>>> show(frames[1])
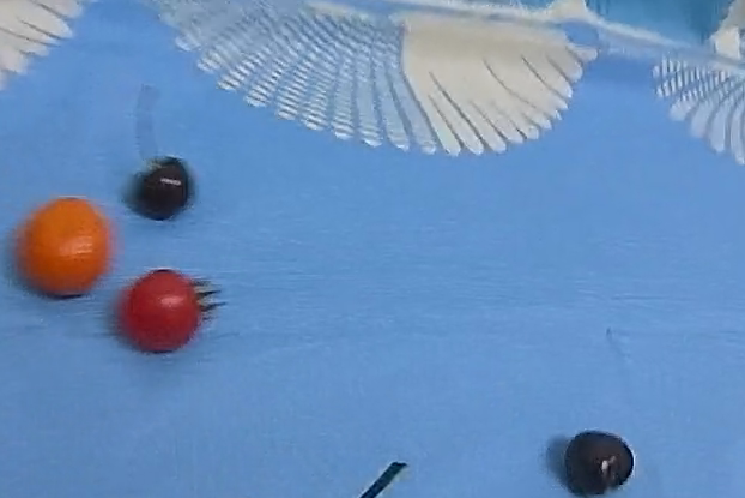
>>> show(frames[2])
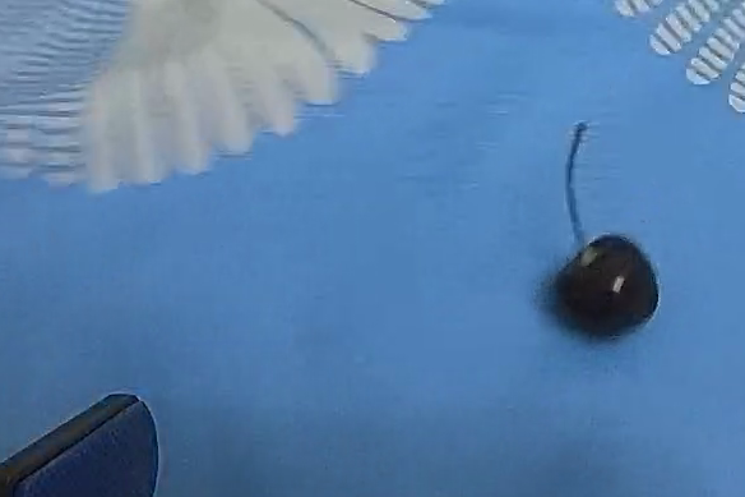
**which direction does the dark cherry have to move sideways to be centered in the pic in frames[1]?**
right

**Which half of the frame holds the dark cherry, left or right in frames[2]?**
right

